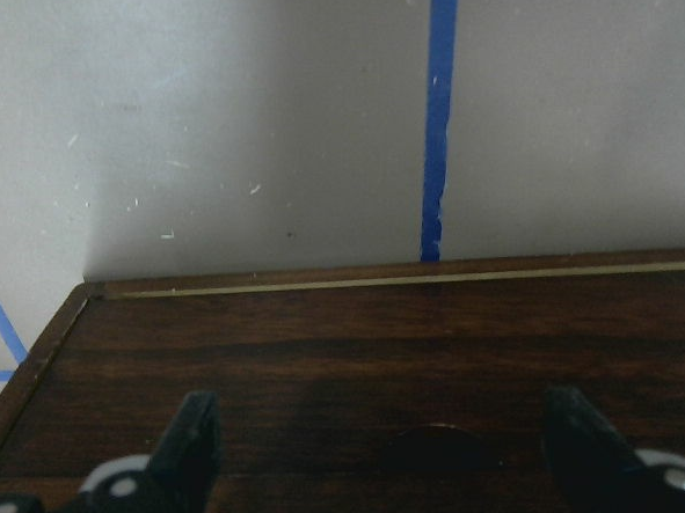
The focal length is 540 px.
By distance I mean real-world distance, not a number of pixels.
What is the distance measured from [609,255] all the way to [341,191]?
138 mm

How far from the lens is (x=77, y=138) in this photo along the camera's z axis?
0.24 m

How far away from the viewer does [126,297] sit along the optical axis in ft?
0.93

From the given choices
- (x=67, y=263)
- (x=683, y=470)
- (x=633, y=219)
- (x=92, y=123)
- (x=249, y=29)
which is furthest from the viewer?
(x=67, y=263)

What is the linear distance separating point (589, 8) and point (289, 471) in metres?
0.21

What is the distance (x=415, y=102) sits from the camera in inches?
9.08

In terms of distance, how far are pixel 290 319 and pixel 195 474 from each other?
0.14 meters

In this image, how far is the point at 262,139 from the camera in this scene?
0.793ft

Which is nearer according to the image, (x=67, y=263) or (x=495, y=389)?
(x=495, y=389)

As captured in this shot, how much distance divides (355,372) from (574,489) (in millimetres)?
117

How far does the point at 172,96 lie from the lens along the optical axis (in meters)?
0.23

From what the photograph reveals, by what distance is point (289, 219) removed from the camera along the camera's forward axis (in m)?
0.27

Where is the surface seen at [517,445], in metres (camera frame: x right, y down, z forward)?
(0.064, 0.069, 0.197)

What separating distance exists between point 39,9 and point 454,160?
181mm

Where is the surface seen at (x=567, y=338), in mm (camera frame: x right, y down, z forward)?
(97, 35, 233)

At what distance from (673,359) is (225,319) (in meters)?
0.20

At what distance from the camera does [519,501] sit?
0.17 m

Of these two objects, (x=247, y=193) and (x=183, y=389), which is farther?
(x=247, y=193)

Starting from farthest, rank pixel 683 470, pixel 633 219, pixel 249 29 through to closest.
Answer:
1. pixel 633 219
2. pixel 249 29
3. pixel 683 470

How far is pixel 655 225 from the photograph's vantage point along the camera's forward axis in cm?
26.2

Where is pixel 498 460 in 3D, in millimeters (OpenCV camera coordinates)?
(55, 72, 190)

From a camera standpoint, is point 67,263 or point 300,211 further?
point 67,263

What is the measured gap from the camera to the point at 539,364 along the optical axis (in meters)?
0.22
